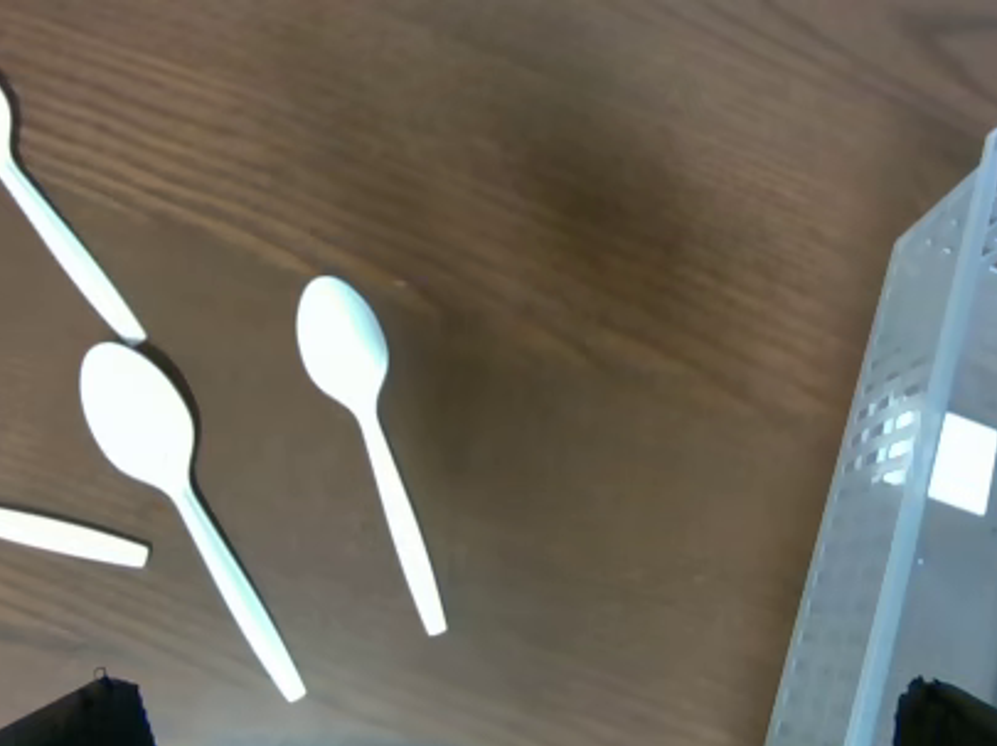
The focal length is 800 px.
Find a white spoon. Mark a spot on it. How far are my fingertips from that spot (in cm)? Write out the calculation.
Where the fingertips would meet: pixel (504, 727), depth ≈ 9.5 cm
White spoon: pixel (340, 336), depth ≈ 36.0 cm
Ahead = object depth - fingertip depth = 36.0 - 9.5 = 26.5 cm
Right of the fingertips ≈ -7.6 cm
Down from the fingertips ≈ -8.2 cm
Distance = √(ahead² + right² + down²) = √(26.5² + (-7.6)² + (-8.2)²) = 28.8 cm
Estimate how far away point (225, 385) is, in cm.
35.2
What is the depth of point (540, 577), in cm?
35.6
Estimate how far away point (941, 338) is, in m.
0.306
